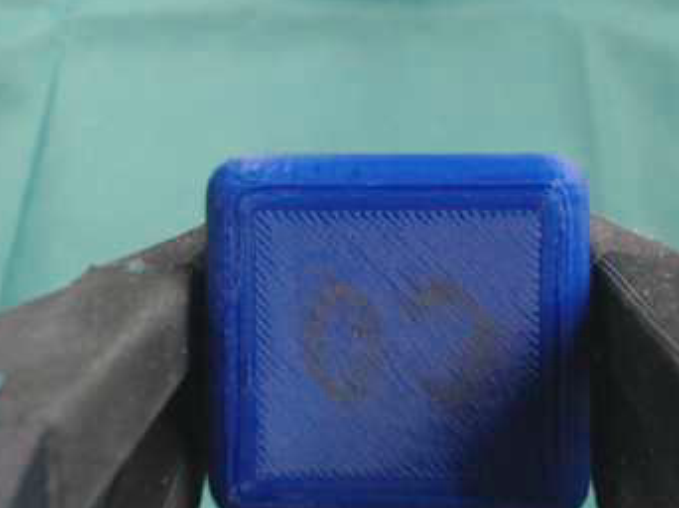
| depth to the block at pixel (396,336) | 13.9 centimeters |
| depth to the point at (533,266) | 13.8 centimeters |
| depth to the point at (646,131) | 52.6 centimeters |
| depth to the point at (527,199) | 13.8 centimeters |
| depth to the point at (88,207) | 50.5 centimeters |
